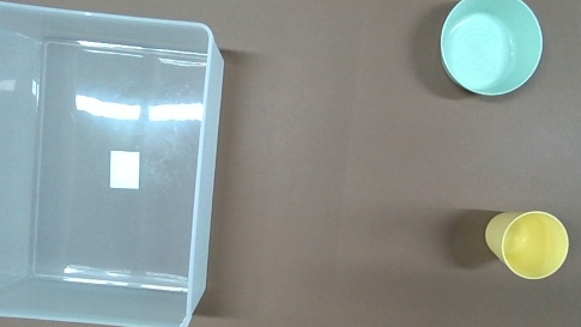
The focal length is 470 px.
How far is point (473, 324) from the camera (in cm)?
59.9
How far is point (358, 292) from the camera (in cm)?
59.0
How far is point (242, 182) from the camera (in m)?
0.576
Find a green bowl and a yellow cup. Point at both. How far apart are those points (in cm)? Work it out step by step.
Green bowl: at (492, 44), depth ≈ 58.0 cm
Yellow cup: at (530, 241), depth ≈ 57.9 cm
Difference across the image ≈ 25.1 cm
Depth difference = 58.0 - 57.9 = 0.1 cm
Total distance = √(difference across the image² + depth difference²) = √(25.1² + 0.1²) = 25.1 cm
